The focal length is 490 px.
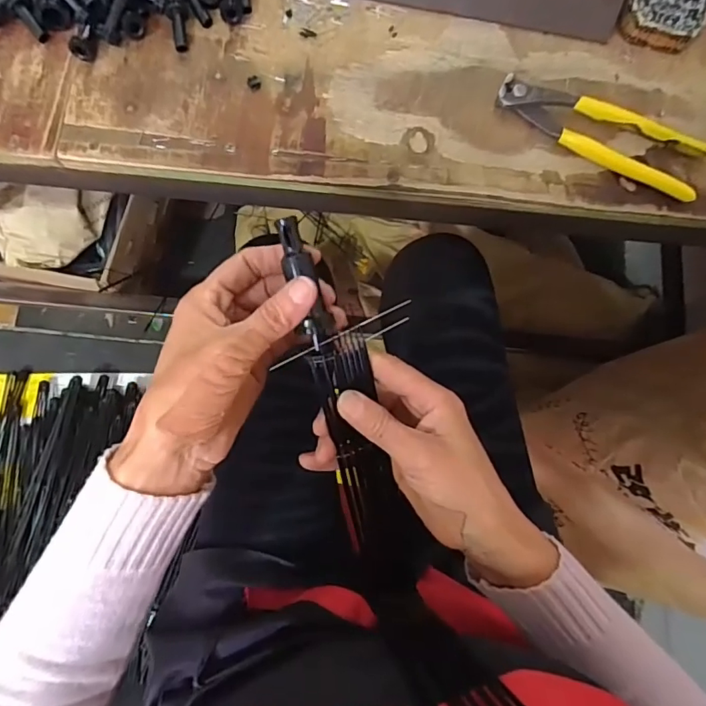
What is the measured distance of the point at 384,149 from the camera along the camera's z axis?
38.1 cm

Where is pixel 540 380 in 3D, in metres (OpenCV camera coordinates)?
(0.422, 0.059, 1.132)

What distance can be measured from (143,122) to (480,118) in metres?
0.27

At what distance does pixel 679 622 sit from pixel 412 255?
87.8cm

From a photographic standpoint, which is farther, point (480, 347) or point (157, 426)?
point (480, 347)

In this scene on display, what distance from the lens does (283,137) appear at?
0.38m

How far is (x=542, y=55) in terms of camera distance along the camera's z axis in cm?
40.1

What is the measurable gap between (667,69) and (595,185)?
124mm

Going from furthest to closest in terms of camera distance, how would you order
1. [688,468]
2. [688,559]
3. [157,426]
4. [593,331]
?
[593,331] > [688,559] > [688,468] > [157,426]

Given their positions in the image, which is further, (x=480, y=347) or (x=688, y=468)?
(x=688, y=468)

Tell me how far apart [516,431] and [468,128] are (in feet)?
0.90

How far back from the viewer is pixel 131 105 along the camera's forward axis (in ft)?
1.23

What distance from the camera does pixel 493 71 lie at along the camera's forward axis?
0.40 metres

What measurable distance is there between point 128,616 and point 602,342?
1007mm

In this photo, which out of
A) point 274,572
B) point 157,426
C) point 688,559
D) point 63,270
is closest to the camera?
point 157,426

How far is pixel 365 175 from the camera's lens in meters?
0.38

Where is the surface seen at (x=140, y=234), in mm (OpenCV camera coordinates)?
(-405, -226, 919)

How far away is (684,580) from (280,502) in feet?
2.17

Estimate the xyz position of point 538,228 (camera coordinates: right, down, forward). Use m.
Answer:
(0.379, -0.257, 1.019)

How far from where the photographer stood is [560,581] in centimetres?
29.9

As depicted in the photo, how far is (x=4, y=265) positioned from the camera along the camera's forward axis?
2.812ft

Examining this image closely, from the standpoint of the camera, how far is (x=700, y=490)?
56.6 centimetres

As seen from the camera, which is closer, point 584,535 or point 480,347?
point 480,347
